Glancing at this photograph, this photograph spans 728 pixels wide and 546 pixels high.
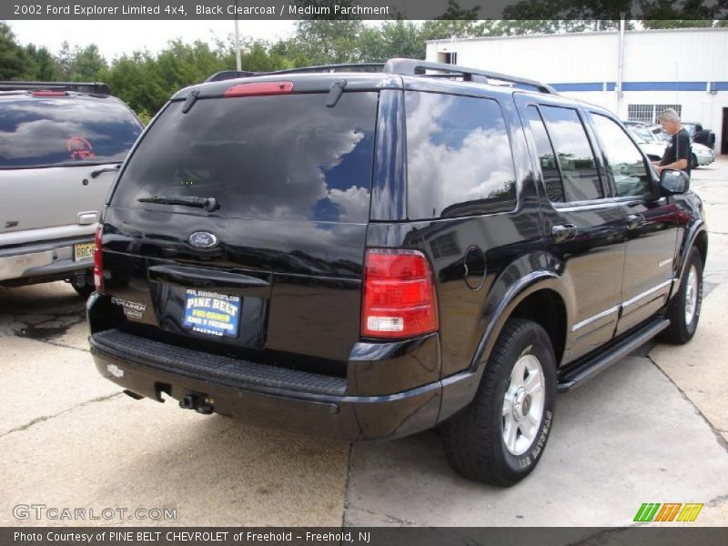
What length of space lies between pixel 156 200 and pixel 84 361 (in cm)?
246

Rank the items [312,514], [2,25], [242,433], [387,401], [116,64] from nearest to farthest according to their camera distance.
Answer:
1. [387,401]
2. [312,514]
3. [242,433]
4. [116,64]
5. [2,25]

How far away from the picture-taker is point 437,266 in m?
2.67

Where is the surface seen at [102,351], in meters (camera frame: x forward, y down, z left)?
(3.25, 0.37, 1.23)

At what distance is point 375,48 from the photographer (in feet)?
216

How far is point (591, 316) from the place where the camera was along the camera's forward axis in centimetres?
383

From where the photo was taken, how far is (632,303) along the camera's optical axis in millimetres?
4340

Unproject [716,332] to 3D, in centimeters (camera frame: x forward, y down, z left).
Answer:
(589, 51, -301)

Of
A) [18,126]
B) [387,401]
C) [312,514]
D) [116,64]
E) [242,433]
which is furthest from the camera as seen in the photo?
[116,64]

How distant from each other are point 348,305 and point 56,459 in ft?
6.69

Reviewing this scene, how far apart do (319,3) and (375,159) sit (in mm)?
60845

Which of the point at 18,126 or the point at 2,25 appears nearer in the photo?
the point at 18,126

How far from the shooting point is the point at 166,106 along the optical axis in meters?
3.46

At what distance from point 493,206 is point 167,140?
1576 mm

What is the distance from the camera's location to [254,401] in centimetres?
273

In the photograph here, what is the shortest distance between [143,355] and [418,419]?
127 cm

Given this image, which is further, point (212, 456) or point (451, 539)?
point (212, 456)

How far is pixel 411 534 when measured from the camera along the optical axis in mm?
2947

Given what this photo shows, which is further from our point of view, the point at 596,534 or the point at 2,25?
the point at 2,25

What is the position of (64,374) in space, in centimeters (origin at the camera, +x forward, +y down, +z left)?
(485, 71, 211)

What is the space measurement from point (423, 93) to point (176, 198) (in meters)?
1.18

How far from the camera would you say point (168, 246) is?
304cm

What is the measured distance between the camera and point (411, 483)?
11.0ft
